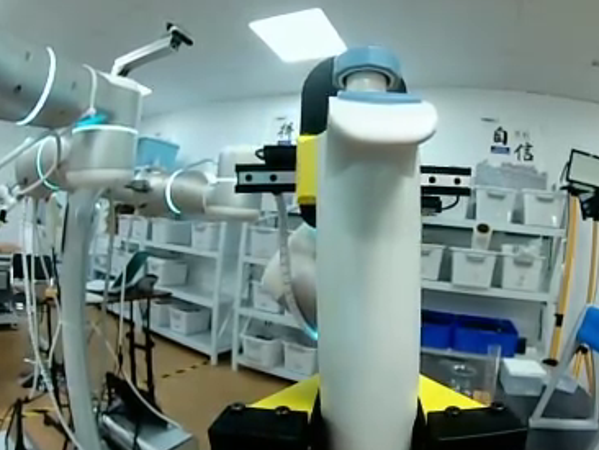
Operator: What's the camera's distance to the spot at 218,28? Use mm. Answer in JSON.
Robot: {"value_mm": 2395}
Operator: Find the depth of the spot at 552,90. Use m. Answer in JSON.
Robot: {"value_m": 2.163}
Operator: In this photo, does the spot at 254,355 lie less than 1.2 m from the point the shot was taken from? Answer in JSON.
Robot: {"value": false}
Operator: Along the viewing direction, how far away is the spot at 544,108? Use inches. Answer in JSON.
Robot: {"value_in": 88.6}
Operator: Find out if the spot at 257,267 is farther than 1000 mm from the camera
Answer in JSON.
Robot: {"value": true}
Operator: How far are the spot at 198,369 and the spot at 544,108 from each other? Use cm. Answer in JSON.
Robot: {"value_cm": 363.1}
